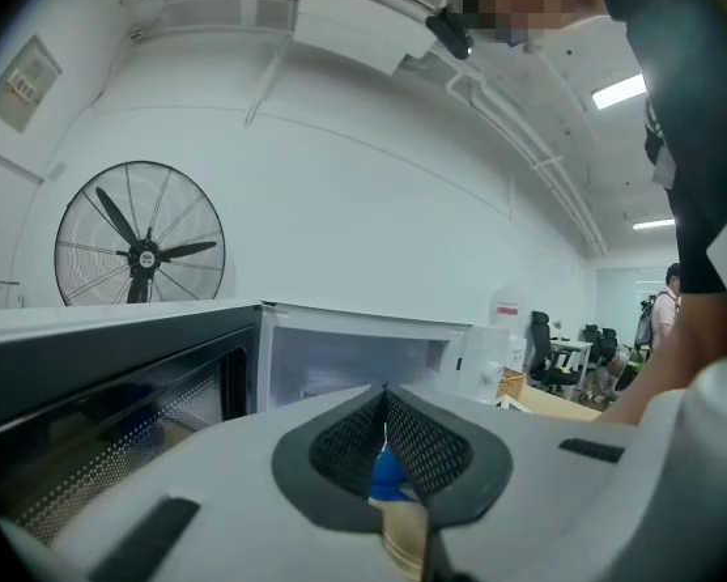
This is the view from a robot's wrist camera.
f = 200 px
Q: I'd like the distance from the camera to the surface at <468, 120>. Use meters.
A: 1.55 meters or so.
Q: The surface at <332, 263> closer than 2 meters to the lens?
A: yes
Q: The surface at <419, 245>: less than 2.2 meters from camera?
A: yes
